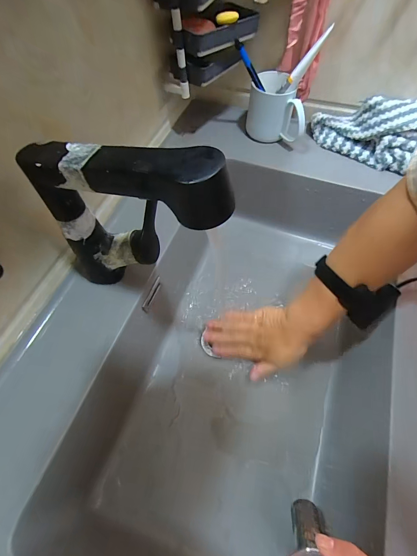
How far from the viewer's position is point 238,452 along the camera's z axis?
41.0 centimetres

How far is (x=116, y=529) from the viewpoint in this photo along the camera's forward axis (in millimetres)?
338

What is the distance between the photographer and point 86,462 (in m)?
0.362

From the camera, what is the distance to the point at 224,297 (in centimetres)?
53.3

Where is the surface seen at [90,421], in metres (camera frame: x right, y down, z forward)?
(-0.164, 0.201, 0.387)

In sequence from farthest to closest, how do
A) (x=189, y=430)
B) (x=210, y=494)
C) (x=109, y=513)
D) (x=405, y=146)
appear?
(x=405, y=146), (x=189, y=430), (x=210, y=494), (x=109, y=513)

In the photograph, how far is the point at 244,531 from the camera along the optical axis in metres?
0.355

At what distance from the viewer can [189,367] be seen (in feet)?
1.532

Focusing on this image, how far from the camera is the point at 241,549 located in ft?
1.126

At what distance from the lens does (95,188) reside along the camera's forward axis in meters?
0.222

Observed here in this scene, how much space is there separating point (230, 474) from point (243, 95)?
71.3cm

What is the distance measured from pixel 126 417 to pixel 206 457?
0.432 feet

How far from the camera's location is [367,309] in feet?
1.241

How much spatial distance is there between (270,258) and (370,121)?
0.292 meters

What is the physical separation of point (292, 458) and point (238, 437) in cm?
8.3

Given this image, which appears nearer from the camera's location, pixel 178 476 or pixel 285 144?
pixel 178 476

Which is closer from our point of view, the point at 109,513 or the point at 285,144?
the point at 109,513

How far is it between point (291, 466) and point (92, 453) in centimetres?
27.8

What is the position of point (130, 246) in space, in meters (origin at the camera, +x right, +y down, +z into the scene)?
(-0.093, -0.037, 0.328)

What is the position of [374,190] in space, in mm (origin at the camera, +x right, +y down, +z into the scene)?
(289, -153, 480)

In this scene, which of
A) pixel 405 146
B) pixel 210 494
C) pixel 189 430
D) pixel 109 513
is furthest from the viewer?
pixel 405 146

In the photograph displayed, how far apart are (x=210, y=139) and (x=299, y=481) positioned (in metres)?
0.607

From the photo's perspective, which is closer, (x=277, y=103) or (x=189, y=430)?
(x=189, y=430)
